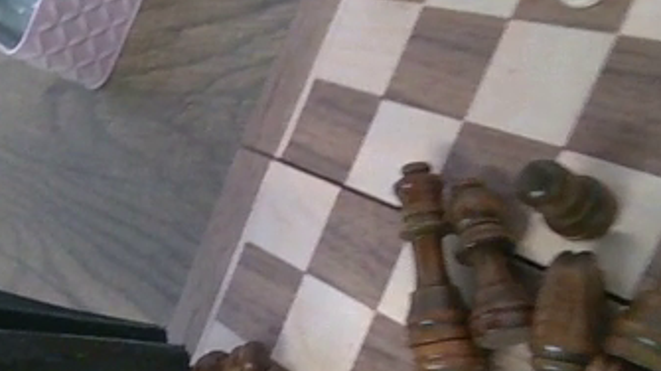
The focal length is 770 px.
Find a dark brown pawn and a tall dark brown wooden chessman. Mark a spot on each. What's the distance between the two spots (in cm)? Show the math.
Dark brown pawn: pixel (575, 204), depth ≈ 16.6 cm
Tall dark brown wooden chessman: pixel (446, 358), depth ≈ 18.4 cm
Gap in the image plane ≈ 4.2 cm
Depth gap = 18.4 - 16.6 = 1.8 cm
Straight-line distance = sqrt(gap in the image plane^2 + depth gap^2) = sqrt(4.2^2 + 1.8^2) = 4.6 cm
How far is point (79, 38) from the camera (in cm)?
38.0
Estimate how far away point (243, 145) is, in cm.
27.5
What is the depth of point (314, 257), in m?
0.24
